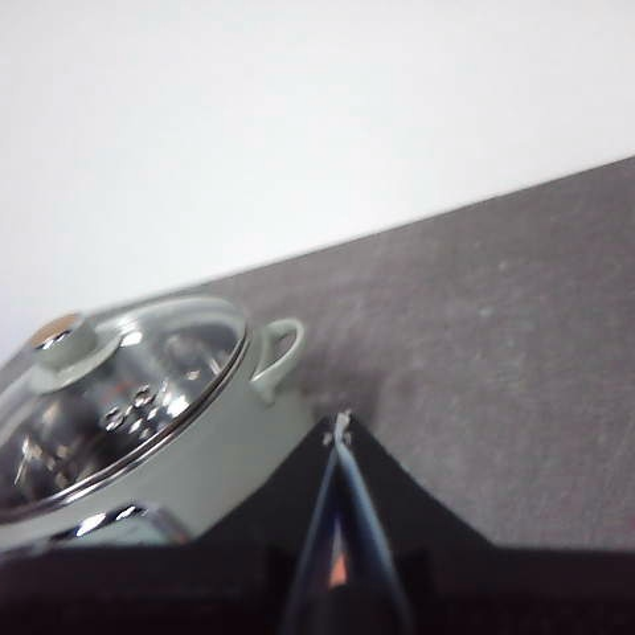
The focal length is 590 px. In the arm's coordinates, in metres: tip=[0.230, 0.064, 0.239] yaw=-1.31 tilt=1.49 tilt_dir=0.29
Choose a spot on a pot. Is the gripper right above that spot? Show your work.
Pot: pixel (229, 443)
Going straight down, the gripper lands: below the image
Gap right in the image ≈ -0.116 m
Gap up in the image ≈ 0.193 m
Image right, in the arm's axes = (cos(yaw), sin(yaw)) = (cos(-1.31), sin(-1.31)) = (0.258, -0.966)
Image up, in the arm's axes = (-sin(yaw), cos(yaw)) = (0.966, 0.258)
Move = gap right × image right + gap up × image up = -0.116 × (0.258, -0.966) + 0.193 × (0.966, 0.258) = (0.157, 0.162) m
New position = tip + move = (0.230, 0.064) + (0.157, 0.162) = (0.387, 0.226) m
Distance to move = √(0.157² + 0.162²) = 0.226 m
Lined up (within 0.02 m)? 0.226 ≥ 0.02, so no
